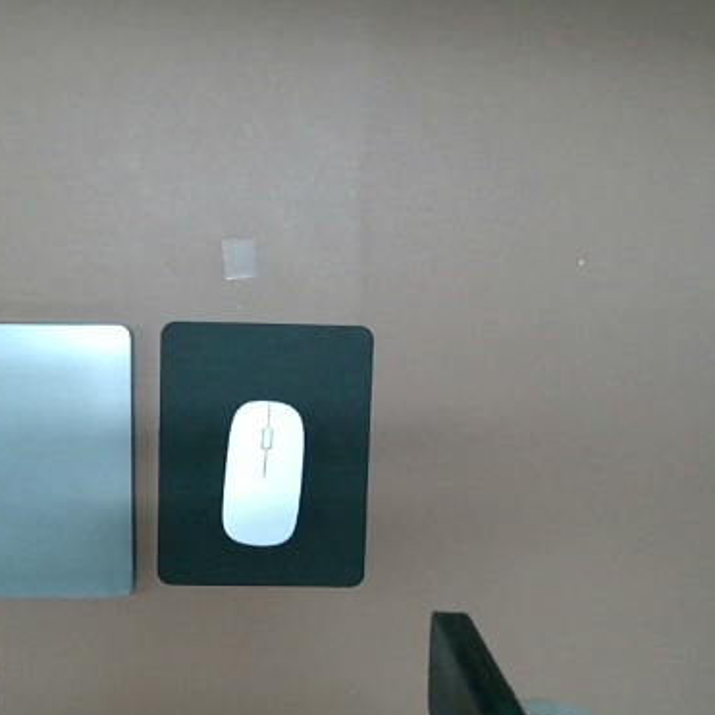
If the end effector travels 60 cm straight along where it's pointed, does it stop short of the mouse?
No
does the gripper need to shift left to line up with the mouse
No
